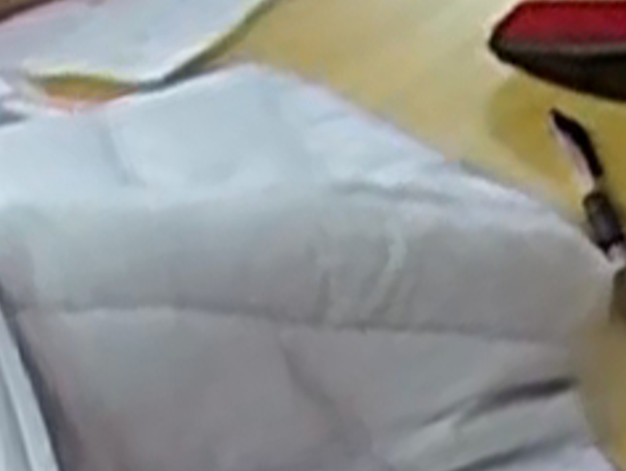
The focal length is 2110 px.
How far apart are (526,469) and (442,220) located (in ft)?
0.326

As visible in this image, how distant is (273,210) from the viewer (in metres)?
0.693

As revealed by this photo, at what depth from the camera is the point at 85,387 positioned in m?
0.616

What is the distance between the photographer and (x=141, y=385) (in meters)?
0.632

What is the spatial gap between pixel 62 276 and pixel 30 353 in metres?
0.030

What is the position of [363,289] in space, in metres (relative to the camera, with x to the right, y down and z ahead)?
(0.016, 0.018, 0.688)

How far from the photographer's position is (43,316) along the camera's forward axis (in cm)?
60.9

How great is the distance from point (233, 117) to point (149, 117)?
3.5cm

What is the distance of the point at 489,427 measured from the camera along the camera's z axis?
29.01 inches

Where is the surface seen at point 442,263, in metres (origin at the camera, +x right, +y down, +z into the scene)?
(0.043, 0.009, 0.707)

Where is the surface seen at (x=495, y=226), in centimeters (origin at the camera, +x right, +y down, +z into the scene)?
(6.3, -0.3, 73.1)

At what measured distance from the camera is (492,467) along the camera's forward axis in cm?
74.0

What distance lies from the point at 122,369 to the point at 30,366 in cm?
3.6

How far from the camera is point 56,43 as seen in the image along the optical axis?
1.036 metres

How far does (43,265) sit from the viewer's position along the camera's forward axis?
24.28 inches

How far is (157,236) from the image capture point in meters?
0.660
